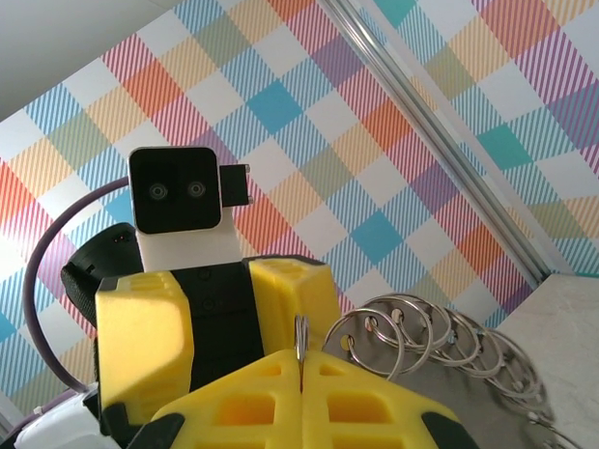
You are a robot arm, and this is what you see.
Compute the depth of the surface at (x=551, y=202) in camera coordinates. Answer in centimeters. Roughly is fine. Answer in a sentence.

The depth of the surface at (x=551, y=202) is 71cm.

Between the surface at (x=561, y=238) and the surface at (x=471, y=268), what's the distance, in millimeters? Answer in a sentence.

The direct distance between the surface at (x=561, y=238) and the surface at (x=471, y=268) works out to 181mm.

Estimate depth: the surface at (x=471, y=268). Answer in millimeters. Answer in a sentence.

The camera sees the surface at (x=471, y=268) at a depth of 850mm.

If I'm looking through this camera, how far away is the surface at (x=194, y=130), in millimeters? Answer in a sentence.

Relative to the camera, the surface at (x=194, y=130) sits at a depth of 766mm.

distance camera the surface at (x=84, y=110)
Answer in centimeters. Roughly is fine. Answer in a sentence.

From the viewpoint of this photo, the surface at (x=84, y=110) is 73cm away.

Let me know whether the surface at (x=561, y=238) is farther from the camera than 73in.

no

